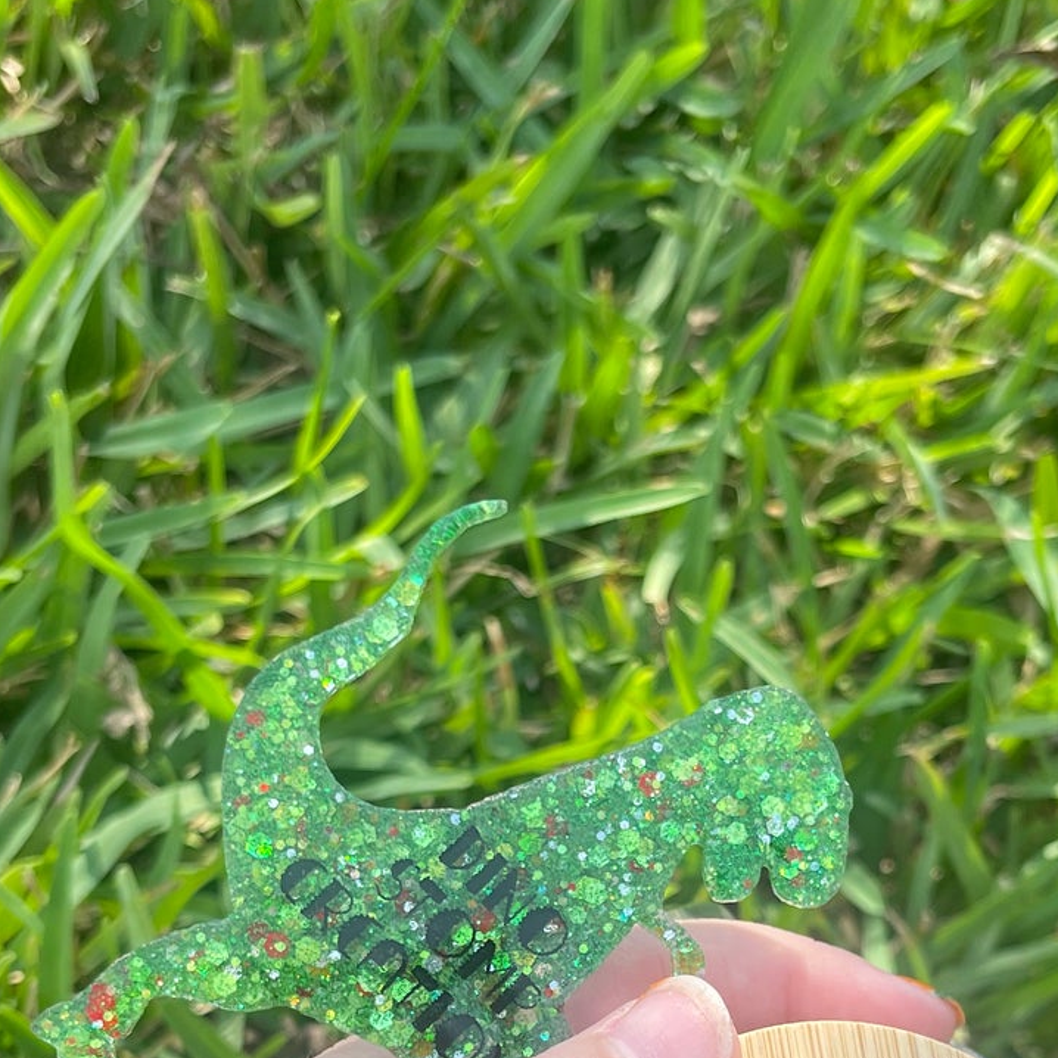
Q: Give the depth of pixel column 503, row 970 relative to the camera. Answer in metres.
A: ~0.340 m.
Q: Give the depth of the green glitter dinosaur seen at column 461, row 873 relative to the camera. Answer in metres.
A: ~0.336 m.
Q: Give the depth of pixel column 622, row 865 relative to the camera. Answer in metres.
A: ~0.340 m.
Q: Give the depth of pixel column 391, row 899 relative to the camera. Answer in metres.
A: ~0.334 m.
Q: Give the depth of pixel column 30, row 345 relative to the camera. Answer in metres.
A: ~0.442 m.
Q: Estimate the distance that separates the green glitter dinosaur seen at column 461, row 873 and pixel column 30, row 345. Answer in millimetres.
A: ~155 mm.
